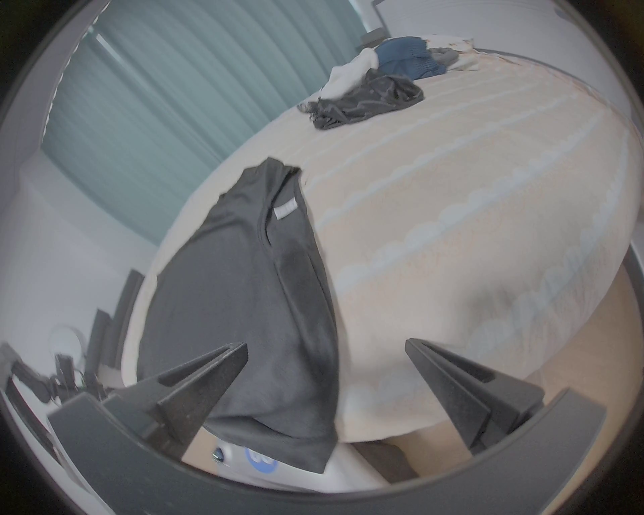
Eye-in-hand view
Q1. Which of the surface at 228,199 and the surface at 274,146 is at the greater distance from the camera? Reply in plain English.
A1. The surface at 274,146 is further away.

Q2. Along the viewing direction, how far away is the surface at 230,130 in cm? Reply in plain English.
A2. Around 120.4 cm.

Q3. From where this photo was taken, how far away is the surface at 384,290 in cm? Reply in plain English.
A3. 11.2 cm from the camera.

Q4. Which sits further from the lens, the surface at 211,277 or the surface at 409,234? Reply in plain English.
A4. The surface at 211,277 sits farther back.

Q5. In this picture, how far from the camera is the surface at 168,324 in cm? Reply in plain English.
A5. That's 26.4 cm.

